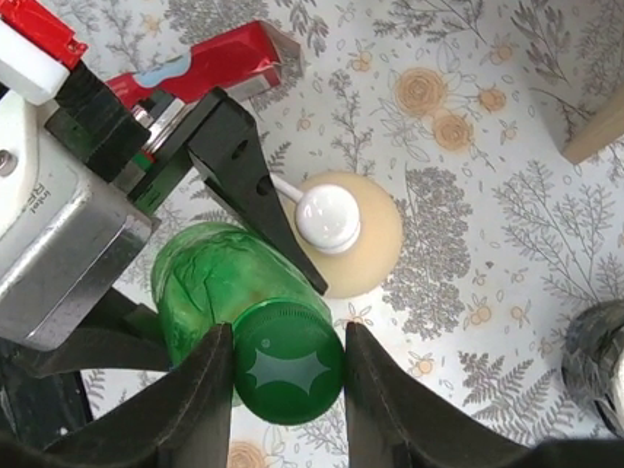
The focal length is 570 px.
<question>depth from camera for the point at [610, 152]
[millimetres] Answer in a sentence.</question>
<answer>The z-distance from the camera to the point at [610, 152] is 437 mm.</answer>
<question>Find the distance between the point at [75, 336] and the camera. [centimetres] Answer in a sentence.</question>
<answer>From where the picture was taken, the point at [75, 336] is about 17.7 cm away.</answer>
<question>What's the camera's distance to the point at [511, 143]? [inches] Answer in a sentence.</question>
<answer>From the viewpoint of this photo, the point at [511, 143] is 17.6 in away.</answer>
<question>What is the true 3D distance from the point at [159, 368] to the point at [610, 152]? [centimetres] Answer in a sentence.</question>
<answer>The distance from the point at [159, 368] to the point at [610, 152] is 37.2 cm.</answer>
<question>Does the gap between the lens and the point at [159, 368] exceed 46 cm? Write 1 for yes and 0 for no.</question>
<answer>0</answer>
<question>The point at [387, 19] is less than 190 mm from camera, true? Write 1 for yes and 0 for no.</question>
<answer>0</answer>
